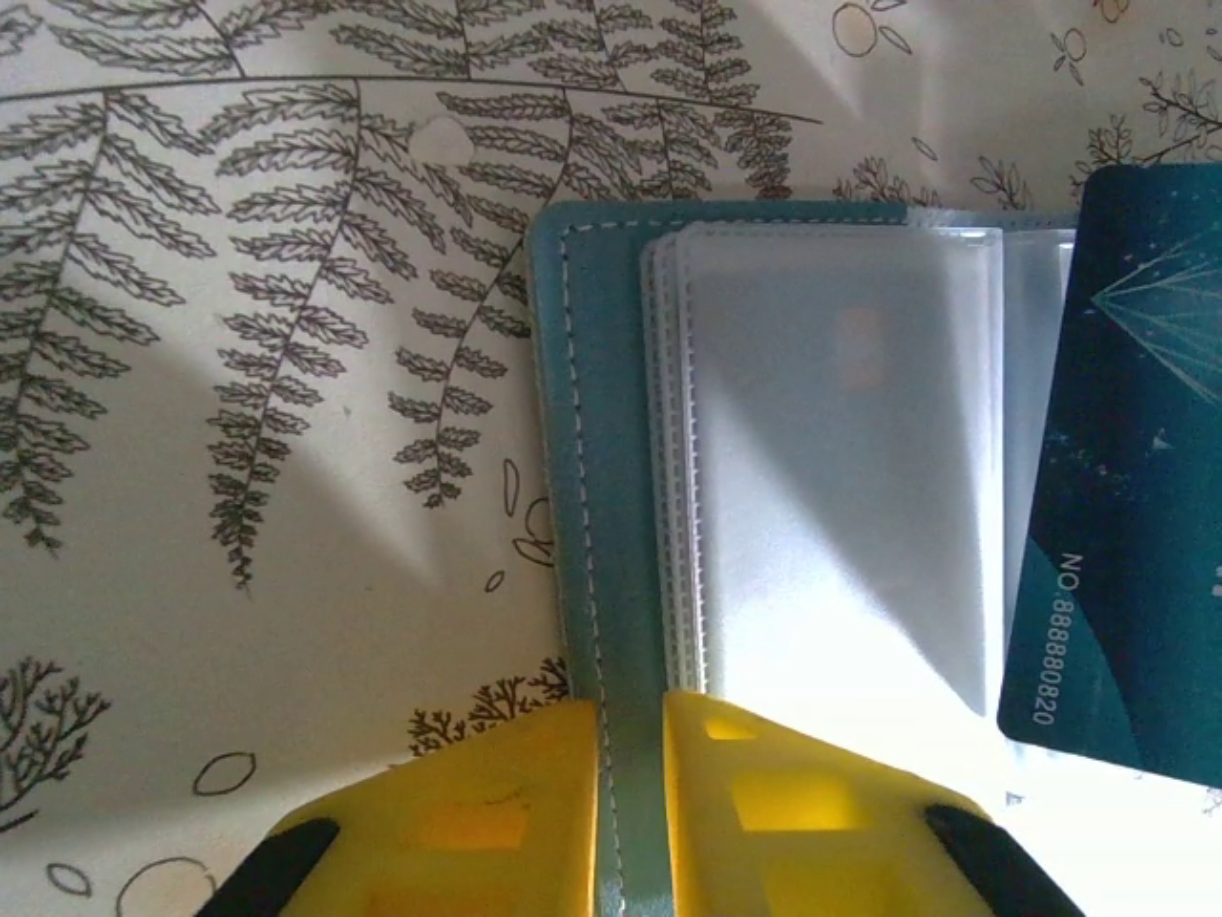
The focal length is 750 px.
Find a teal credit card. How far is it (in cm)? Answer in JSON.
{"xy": [1114, 663], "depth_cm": 10.6}
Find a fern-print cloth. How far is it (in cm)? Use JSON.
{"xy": [277, 539], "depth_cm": 8.2}
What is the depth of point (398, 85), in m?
0.085
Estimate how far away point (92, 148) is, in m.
0.073
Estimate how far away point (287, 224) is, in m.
0.080
